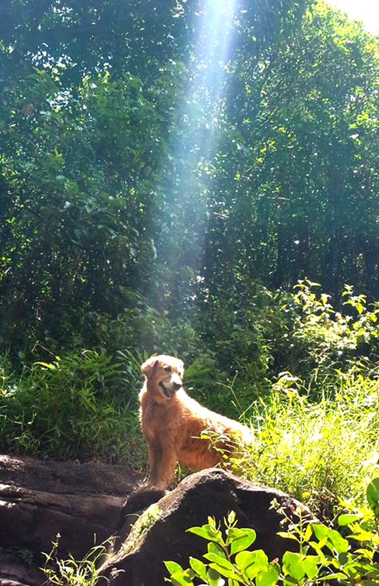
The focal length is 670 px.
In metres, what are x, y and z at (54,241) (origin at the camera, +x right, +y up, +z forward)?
(-1.77, 0.68, 8.78)

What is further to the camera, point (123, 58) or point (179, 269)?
point (123, 58)

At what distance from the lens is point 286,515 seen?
3541mm

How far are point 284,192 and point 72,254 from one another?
23.9 ft

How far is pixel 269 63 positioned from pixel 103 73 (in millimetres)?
4464

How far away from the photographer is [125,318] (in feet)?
27.0

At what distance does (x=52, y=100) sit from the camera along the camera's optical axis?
9.44 m

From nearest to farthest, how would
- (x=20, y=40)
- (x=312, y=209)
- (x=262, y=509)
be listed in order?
(x=262, y=509) → (x=20, y=40) → (x=312, y=209)

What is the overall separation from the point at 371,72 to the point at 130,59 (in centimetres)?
640

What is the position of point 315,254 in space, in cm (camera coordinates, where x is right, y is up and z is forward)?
(294, 91, 1577)

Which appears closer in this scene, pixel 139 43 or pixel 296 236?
pixel 139 43

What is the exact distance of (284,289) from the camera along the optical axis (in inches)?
577

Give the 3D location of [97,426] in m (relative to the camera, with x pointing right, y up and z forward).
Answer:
(-0.91, -1.32, 6.64)

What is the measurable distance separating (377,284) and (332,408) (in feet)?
33.5

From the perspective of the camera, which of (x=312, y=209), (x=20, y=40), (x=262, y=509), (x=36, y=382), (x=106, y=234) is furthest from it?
(x=312, y=209)

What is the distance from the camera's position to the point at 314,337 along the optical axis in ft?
30.0

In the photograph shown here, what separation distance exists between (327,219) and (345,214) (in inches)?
16.3

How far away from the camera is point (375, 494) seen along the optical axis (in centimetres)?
194

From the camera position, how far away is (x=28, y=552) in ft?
17.0

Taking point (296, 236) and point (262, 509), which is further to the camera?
point (296, 236)

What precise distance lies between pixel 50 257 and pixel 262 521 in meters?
6.10

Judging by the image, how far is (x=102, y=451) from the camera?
21.6ft

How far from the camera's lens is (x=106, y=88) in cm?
938
